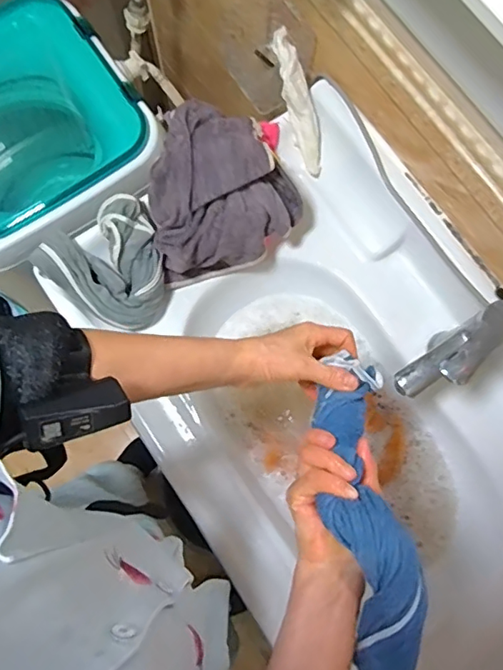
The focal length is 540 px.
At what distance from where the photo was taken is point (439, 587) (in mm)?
714

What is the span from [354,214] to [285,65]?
8.64 inches

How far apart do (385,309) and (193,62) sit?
28.76 inches

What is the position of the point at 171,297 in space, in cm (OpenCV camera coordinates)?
(-11.1, -5.2, 74.4)

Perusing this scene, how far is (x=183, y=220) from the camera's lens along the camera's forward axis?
2.191 ft

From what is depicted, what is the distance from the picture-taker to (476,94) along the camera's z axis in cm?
55.4

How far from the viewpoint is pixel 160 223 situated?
685mm

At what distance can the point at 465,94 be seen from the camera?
0.563 meters

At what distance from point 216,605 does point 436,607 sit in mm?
358

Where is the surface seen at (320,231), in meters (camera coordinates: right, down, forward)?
(0.100, -0.150, 0.775)

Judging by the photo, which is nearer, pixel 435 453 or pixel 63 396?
pixel 63 396

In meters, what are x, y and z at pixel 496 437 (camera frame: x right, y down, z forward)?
(0.339, 0.142, 0.741)

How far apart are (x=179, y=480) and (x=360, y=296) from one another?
36.3cm

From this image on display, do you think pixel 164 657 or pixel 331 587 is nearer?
pixel 164 657

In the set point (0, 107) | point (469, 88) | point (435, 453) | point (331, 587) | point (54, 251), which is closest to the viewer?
point (331, 587)

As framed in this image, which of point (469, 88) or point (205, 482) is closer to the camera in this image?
point (469, 88)

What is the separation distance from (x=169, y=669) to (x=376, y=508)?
7.11 inches

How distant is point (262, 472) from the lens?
73.8 cm

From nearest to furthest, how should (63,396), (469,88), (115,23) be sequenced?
(63,396), (469,88), (115,23)

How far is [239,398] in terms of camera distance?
2.577ft

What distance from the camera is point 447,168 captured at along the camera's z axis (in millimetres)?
637

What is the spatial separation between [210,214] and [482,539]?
0.559 metres

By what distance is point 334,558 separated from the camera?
0.420 metres
